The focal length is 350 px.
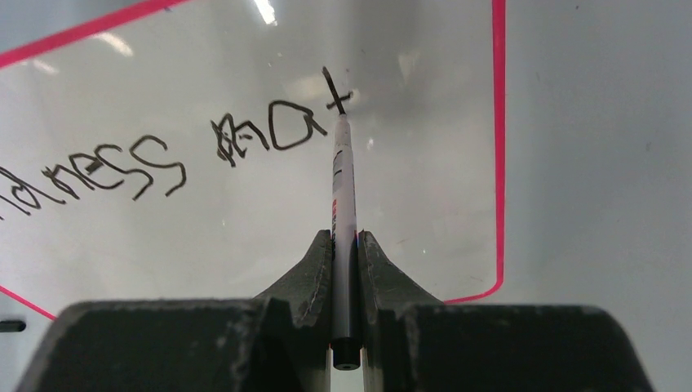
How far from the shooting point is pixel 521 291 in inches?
13.19

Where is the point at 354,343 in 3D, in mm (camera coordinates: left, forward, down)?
(-2, 101, 42)

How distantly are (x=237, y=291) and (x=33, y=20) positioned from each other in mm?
507

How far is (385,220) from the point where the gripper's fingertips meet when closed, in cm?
10.1

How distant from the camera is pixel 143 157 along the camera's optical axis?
0.209m

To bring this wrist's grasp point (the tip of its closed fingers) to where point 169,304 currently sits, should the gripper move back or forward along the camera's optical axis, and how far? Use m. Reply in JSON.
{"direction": "back", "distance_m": 0.114}

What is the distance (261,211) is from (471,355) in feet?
0.721

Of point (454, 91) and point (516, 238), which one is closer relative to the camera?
point (454, 91)

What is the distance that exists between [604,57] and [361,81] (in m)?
0.294

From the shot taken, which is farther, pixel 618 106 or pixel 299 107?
pixel 618 106

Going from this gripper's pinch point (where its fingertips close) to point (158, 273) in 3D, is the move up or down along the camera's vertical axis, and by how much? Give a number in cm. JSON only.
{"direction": "down", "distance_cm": 4.5}

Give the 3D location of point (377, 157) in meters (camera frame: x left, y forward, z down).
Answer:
(-0.017, 0.212, -0.024)

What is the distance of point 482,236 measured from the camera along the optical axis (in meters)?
0.263

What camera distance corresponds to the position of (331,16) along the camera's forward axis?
160 millimetres

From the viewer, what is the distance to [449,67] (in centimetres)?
17.6

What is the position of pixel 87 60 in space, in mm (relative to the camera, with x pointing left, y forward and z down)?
(128, 170, -67)

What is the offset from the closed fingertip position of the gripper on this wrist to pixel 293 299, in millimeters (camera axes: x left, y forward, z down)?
(12, -71, 6)

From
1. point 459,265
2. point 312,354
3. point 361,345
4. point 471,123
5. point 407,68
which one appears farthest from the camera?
point 459,265

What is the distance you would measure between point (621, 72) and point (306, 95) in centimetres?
32.3

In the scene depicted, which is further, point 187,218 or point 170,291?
point 170,291

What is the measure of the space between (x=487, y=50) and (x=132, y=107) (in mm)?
187

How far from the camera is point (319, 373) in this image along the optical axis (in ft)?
0.254

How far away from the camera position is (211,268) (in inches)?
11.05

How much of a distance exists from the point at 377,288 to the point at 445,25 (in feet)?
0.440

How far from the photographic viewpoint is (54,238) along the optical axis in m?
0.255

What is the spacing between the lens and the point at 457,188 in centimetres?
23.0

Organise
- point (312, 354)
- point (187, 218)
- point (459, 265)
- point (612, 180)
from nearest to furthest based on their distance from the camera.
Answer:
1. point (312, 354)
2. point (187, 218)
3. point (459, 265)
4. point (612, 180)
